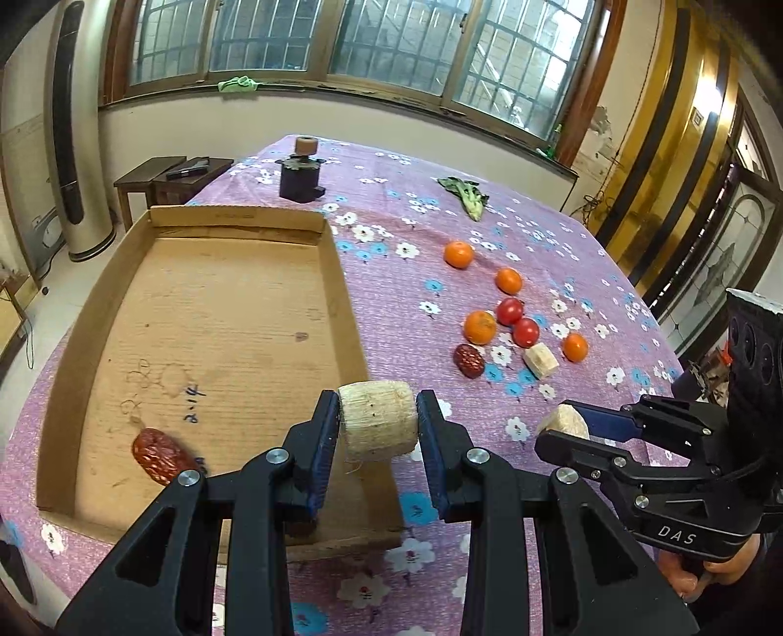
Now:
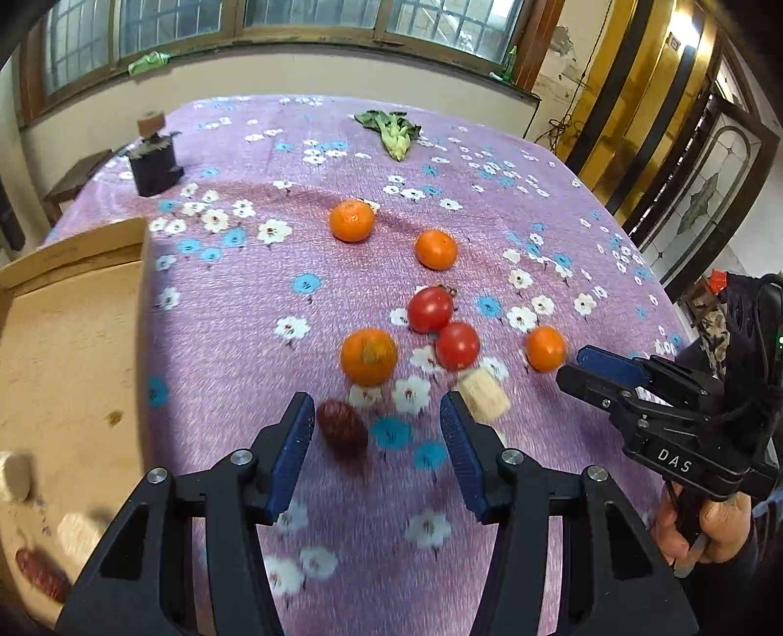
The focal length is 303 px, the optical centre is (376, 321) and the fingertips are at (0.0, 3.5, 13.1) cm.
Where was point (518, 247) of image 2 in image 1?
[557, 289]
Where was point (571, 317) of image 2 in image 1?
[591, 332]
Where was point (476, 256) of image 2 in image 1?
[533, 289]
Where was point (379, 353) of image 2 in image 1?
[490, 322]
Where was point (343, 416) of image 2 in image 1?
[472, 352]
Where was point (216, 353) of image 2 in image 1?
[382, 312]
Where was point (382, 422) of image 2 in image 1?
[487, 366]
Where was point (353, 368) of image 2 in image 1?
[473, 330]
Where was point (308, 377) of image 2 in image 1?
[443, 335]
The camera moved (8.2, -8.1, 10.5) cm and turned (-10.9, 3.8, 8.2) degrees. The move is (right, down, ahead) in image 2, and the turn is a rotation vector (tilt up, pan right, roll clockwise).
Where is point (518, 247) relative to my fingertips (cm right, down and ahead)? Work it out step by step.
Same point in image 1: (557, 289)
Lens distortion: too large to triangulate
Depth ≈ 27.6 cm
Right of the camera ≈ 14.4 cm
Down from the camera ≈ -7.4 cm
From the fingertips = (right, down, depth) − fingertips = (14.4, -7.4, 27.6) − (0.0, 3.5, 13.1) = (14.4, -10.9, 14.5) cm
Between the fingers? no
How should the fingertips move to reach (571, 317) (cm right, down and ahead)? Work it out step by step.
Same point in image 1: (591, 332)
Lens distortion: too large to triangulate
Depth ≈ 21.6 cm
Right of the camera ≈ 16.4 cm
Down from the camera ≈ -0.3 cm
From the fingertips = (right, down, depth) − fingertips = (16.4, -0.3, 21.6) − (0.0, 3.5, 13.1) = (16.4, -3.8, 8.5) cm
Between the fingers? no
